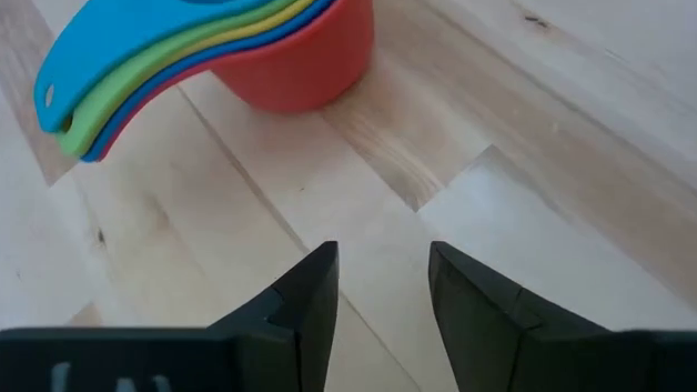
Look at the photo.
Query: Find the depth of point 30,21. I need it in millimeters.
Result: 246 millimeters, roughly.
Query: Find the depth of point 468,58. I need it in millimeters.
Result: 165 millimeters, roughly.
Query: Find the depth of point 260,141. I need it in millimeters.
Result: 176 millimeters, roughly.
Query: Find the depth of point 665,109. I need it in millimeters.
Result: 139 millimeters, roughly.
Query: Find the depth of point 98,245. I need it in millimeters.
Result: 178 millimeters, roughly.
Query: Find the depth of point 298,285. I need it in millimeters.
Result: 75 millimeters, roughly.
